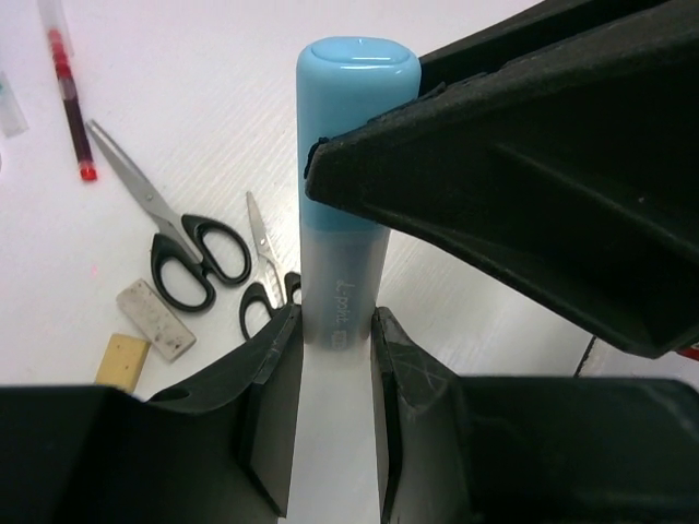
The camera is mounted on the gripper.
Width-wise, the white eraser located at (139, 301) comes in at 0.02 m.
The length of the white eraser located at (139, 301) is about 0.05 m.
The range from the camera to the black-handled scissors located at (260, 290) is 0.29 m.
